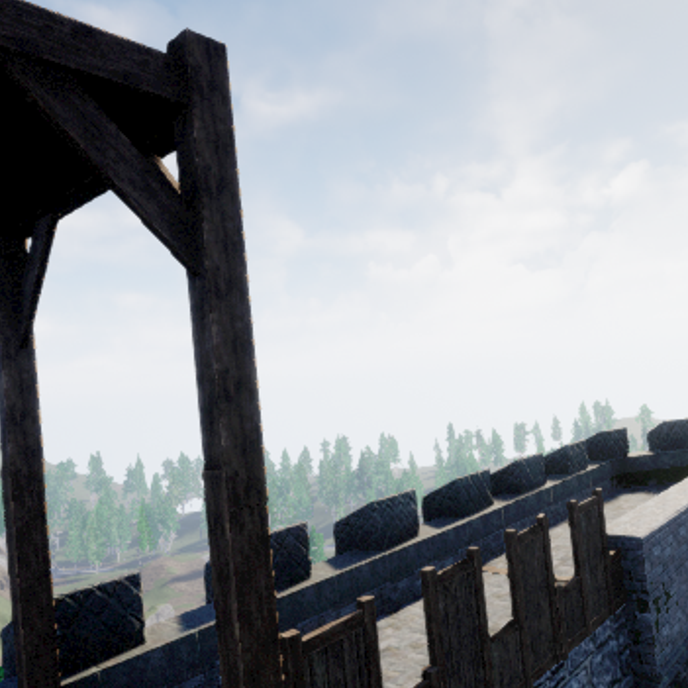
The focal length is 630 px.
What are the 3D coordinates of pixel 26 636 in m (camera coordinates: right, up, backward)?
(-3.25, -3.07, -6.88)

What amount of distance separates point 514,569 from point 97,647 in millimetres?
5600

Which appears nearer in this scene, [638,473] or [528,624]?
[528,624]

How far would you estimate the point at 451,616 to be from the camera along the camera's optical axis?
746 cm

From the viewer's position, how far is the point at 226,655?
422cm

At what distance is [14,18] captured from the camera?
12.4 ft

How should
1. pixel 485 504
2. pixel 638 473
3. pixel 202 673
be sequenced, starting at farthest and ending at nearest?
pixel 638 473
pixel 485 504
pixel 202 673

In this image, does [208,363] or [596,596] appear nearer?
[208,363]

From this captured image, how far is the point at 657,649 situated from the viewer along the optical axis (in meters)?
10.7

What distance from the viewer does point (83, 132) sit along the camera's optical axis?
3993 millimetres

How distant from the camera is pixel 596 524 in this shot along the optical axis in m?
10.5

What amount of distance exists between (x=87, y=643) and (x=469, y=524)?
8.21 m

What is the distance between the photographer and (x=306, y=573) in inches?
427

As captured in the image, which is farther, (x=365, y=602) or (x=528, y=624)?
(x=528, y=624)

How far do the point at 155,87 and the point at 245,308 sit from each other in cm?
153

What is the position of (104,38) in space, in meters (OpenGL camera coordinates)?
(-1.43, 1.85, -4.12)

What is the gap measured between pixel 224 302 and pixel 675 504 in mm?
12305

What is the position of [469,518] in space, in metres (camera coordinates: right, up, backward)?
(2.93, -4.04, -13.98)

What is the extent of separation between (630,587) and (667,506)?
2690 mm

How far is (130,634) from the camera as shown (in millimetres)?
8702

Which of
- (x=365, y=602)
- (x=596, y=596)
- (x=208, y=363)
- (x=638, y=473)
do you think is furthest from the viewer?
(x=638, y=473)

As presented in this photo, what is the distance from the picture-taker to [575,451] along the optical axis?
18.5 m

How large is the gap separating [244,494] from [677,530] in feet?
36.9
